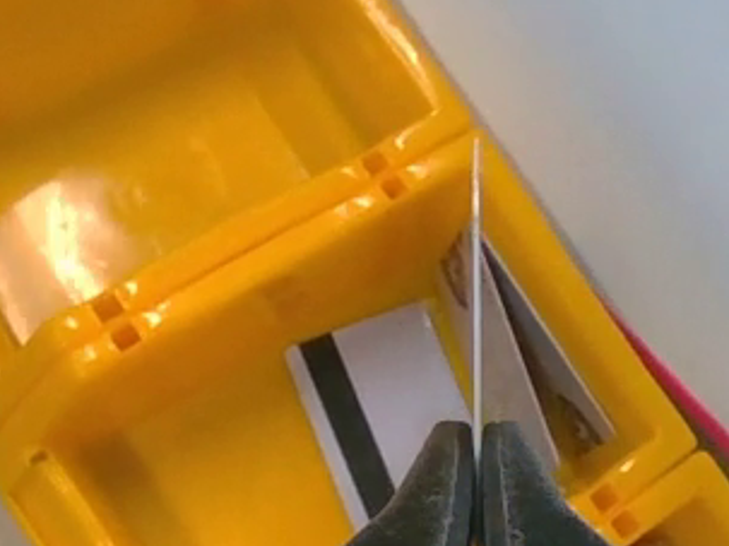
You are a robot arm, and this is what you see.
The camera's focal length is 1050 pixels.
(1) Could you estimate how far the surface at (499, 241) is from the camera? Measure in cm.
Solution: Roughly 32.7 centimeters.
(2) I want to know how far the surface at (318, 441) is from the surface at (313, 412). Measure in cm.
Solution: Roughly 1.0 centimeters.
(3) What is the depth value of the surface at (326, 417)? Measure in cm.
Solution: Roughly 36.9 centimeters.
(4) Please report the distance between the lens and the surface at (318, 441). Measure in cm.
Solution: Roughly 36.6 centimeters.
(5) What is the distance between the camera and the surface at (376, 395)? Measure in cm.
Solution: Roughly 37.2 centimeters.
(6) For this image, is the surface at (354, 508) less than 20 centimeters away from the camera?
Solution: Nope.
